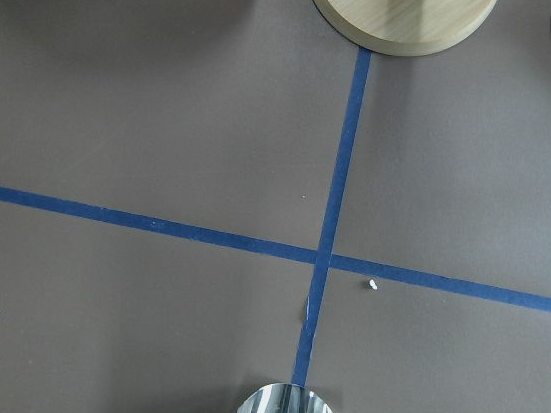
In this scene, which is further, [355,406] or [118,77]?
[118,77]

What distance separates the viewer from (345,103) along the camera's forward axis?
1.103ft

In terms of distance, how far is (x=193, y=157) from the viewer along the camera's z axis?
33.4cm

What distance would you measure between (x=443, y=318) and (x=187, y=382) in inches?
7.23

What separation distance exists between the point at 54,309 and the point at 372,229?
9.01 inches

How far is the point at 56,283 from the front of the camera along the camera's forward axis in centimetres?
32.8

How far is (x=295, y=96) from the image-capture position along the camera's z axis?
337 millimetres

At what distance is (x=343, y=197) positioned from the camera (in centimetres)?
33.0

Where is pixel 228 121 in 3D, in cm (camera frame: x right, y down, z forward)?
(-3.4, -6.1, 33.6)

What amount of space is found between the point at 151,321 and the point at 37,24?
0.23 metres

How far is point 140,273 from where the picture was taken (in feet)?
1.07

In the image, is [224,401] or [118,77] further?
[118,77]

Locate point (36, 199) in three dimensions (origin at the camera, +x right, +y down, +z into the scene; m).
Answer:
(-0.168, -0.005, 0.333)

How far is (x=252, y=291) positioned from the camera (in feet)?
1.07

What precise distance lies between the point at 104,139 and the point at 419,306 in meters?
0.25

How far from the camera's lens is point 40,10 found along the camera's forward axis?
34.6cm

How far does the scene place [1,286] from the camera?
32.8cm

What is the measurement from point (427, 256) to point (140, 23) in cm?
26.8

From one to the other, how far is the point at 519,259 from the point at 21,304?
352mm

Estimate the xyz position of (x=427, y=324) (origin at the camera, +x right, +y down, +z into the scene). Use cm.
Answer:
(10.7, 8.3, 32.1)

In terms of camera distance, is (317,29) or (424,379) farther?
(317,29)
